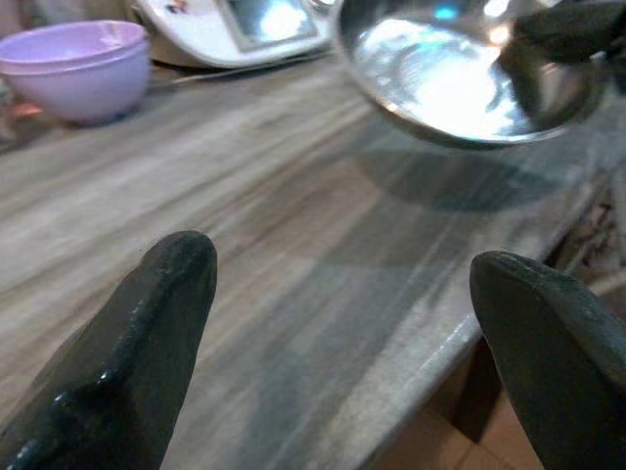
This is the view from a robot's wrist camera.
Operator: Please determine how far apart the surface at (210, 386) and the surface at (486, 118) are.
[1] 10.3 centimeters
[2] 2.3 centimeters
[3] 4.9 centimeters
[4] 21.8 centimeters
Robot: [4]
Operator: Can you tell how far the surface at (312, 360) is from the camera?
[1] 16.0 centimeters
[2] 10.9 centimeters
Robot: [1]
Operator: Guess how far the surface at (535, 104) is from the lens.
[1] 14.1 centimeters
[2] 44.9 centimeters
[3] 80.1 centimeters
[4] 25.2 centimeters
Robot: [4]
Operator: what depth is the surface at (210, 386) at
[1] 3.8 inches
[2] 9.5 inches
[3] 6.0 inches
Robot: [3]
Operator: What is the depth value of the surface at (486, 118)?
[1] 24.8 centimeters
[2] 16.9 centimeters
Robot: [1]
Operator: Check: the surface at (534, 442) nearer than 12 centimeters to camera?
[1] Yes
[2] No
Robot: [1]
